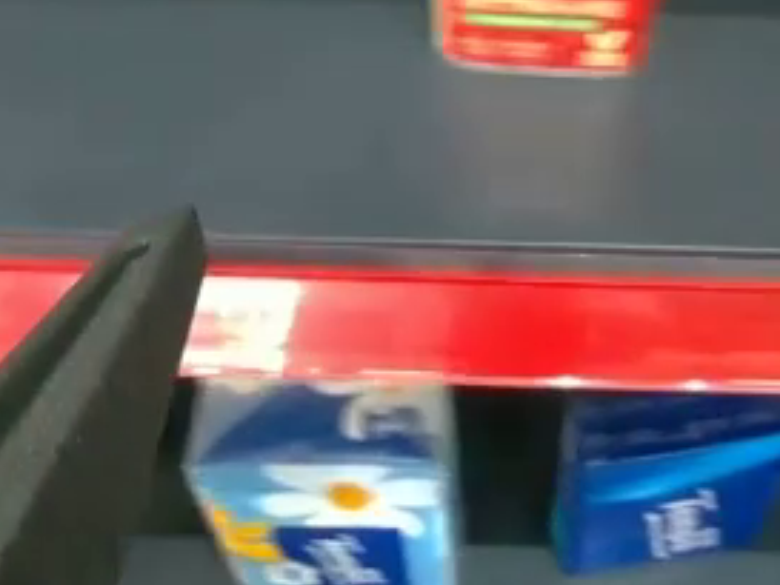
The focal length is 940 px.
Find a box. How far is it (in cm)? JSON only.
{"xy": [321, 460], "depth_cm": 49.7}
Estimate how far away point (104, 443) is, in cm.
9.5
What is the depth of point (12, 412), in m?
0.090
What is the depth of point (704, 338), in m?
0.302
